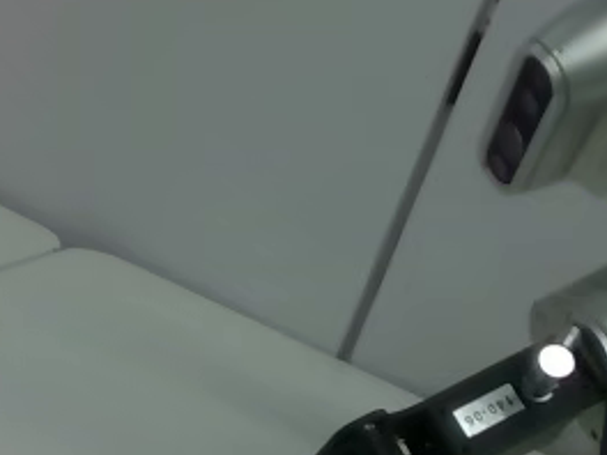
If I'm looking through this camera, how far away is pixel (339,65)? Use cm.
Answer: 80.4 cm
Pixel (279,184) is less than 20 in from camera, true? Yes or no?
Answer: no
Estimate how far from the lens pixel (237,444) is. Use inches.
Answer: 25.6 in
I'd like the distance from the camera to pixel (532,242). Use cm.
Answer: 79.1 cm
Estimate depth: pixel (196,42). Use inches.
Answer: 32.5 in
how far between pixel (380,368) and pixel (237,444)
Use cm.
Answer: 19.0 cm
